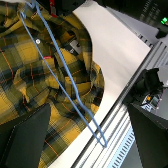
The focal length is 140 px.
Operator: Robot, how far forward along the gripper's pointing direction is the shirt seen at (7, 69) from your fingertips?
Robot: roughly 20.9 centimetres
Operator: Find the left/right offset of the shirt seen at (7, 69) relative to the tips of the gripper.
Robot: 23.1 centimetres to the left
